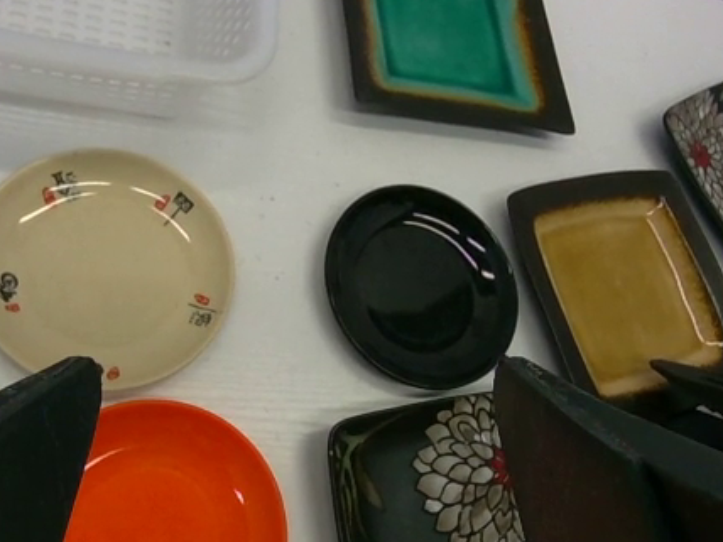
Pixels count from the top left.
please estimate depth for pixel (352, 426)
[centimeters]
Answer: 39.5 cm.
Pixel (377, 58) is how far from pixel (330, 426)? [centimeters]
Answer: 28.5 cm.
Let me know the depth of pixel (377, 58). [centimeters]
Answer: 52.0 cm.
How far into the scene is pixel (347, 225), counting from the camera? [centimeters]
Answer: 45.2 cm.
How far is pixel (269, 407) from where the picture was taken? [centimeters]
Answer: 40.3 cm.
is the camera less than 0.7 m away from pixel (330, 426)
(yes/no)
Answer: Yes.
